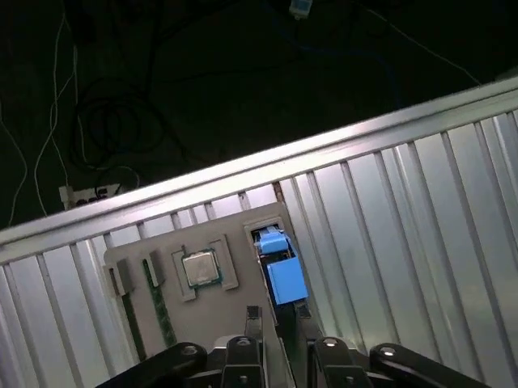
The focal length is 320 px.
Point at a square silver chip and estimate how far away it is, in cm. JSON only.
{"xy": [200, 266], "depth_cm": 33.9}
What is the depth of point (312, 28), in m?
1.188
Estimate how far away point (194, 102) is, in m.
1.186
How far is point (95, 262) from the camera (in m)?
0.357
